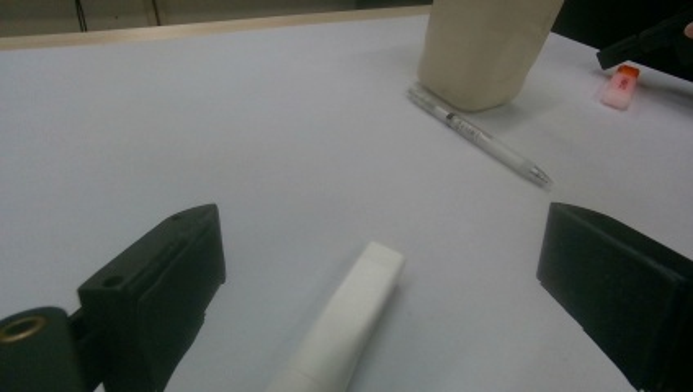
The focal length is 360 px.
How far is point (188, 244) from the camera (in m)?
0.073
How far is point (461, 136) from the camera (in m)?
0.292
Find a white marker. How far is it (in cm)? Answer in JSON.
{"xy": [348, 320], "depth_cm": 13.7}
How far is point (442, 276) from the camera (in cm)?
18.5
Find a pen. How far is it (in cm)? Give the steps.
Location: (478, 134)
Edge pixels: (408, 89), (550, 186)
Apparent size = √((550 - 408)² + (186 - 89)²) = 172 px
True size ≈ 14.6 cm
Depth = focal length × true size / apparent size = 360 × 14.6 / 172 = 30.6 cm
